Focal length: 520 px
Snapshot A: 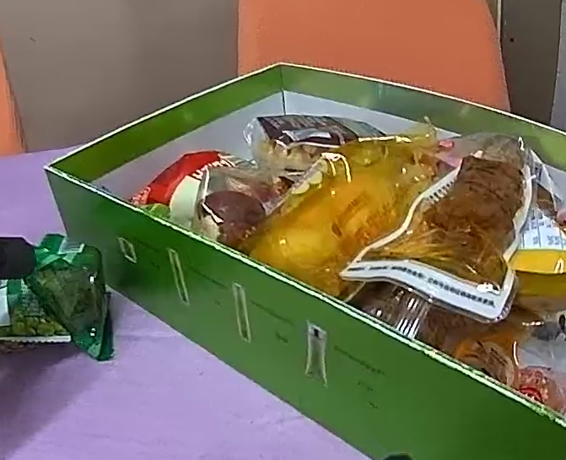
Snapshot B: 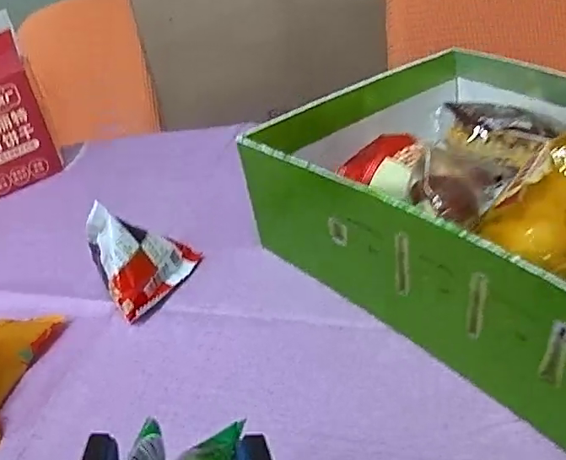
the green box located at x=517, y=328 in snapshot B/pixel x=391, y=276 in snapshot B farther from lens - Pixel x=391, y=276 in snapshot B
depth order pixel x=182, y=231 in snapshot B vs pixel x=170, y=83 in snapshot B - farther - Pixel x=170, y=83 in snapshot B
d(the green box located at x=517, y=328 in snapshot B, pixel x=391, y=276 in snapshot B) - 62 mm
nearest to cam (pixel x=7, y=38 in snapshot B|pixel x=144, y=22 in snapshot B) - Pixel x=7, y=38 in snapshot B
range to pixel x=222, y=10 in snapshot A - 722 mm
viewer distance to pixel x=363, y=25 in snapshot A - 635 mm
